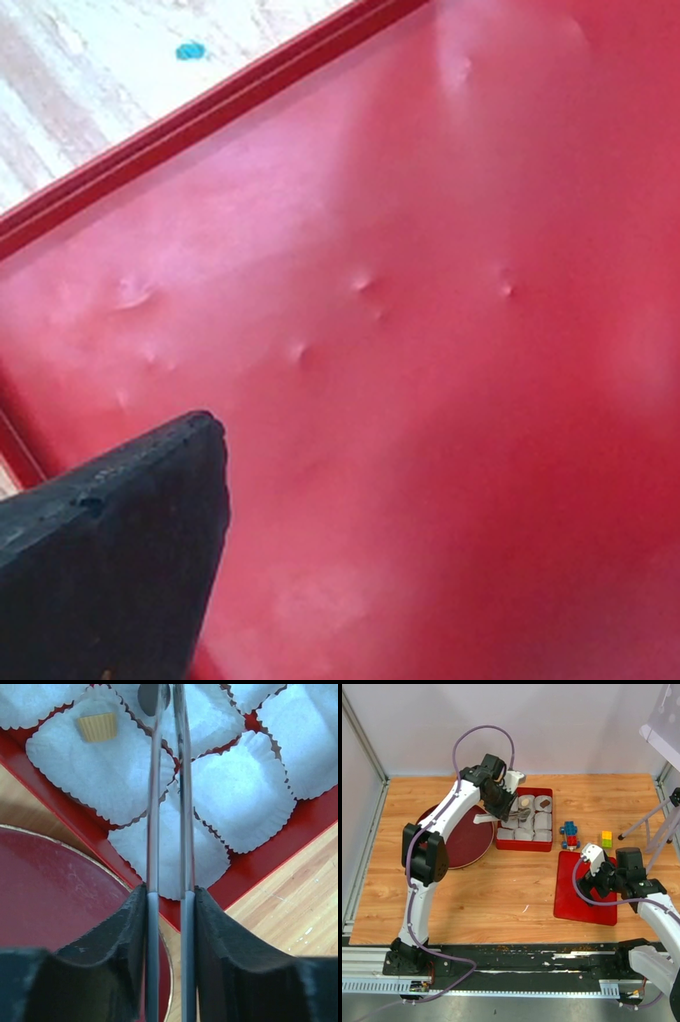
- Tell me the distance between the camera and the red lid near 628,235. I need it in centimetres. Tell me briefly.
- 20.3 centimeters or so.
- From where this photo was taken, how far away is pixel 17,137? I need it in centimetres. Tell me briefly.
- 22.7 centimeters from the camera.
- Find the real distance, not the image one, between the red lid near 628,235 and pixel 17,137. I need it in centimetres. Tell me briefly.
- 13.0 centimeters
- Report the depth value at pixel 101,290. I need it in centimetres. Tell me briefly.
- 22.5 centimeters.
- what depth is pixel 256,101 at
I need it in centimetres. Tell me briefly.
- Looks like 21.6 centimeters.
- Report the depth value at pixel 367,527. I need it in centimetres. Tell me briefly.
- Roughly 21.7 centimeters from the viewpoint.
